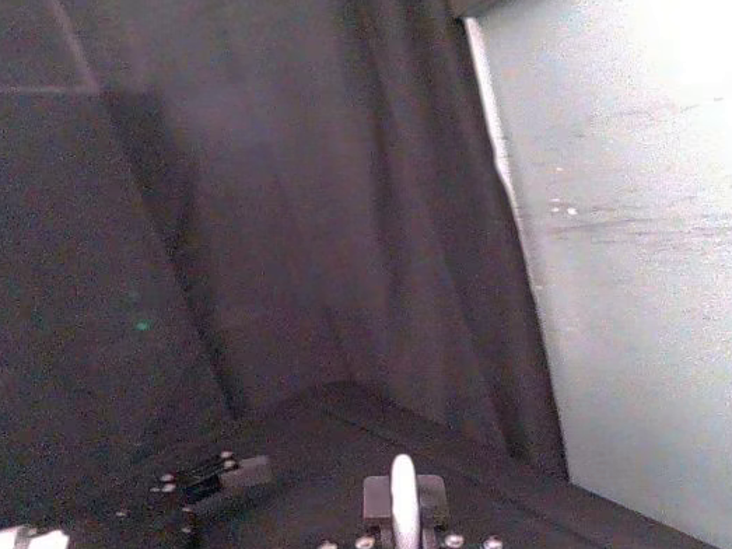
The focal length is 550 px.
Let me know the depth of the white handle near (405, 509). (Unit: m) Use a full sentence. Looking through the camera, the white handle near (405, 509) is about 0.145m away.
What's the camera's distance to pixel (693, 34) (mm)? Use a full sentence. From the viewpoint of this photo, pixel (693, 34) is 555mm away.
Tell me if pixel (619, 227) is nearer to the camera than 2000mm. yes
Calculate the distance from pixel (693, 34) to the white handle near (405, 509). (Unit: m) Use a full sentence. Between pixel (693, 34) and the white handle near (405, 509), the distance is 0.603m.
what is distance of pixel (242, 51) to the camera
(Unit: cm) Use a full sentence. Seen from the camera, pixel (242, 51) lies at a depth of 74.9cm.
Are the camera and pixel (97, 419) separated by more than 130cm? no
